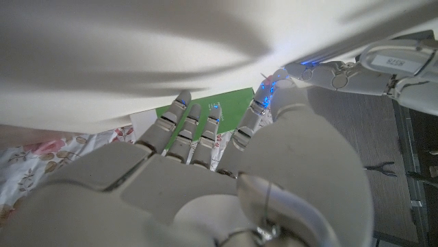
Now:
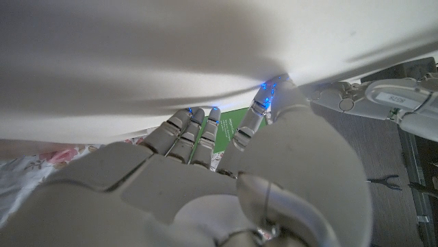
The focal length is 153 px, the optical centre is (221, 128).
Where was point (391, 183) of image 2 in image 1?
[387, 170]
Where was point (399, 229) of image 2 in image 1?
[392, 214]
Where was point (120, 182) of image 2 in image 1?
on the gripper
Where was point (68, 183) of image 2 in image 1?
on the gripper
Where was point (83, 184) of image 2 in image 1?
on the gripper
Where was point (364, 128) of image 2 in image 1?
[361, 116]
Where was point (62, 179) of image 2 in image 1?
on the gripper
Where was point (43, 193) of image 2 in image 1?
on the gripper
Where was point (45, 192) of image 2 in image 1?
on the gripper
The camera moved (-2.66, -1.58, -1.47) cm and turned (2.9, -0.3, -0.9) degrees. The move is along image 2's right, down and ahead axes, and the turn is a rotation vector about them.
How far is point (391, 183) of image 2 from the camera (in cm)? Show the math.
In image 1: (387, 170)
Lens distortion: small, but non-square pixels can throw off triangulation
Estimated depth ≈ 147.0 cm
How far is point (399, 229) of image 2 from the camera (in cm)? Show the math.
In image 1: (392, 214)
Lens distortion: small, but non-square pixels can throw off triangulation
Estimated depth ≈ 148.6 cm
